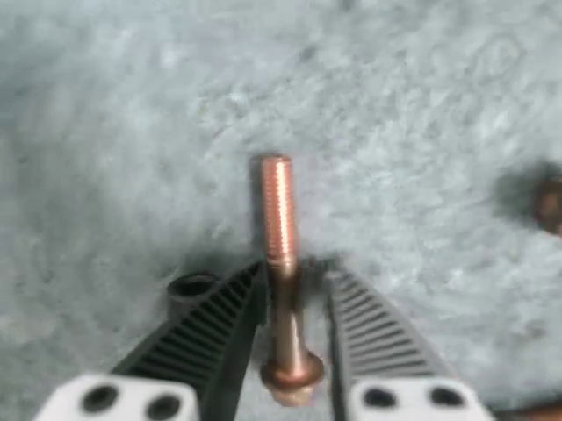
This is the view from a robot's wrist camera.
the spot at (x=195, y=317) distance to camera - 10.1 cm.
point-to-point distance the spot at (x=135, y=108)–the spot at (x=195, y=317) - 6.4 cm.
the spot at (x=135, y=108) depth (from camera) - 11.8 cm.
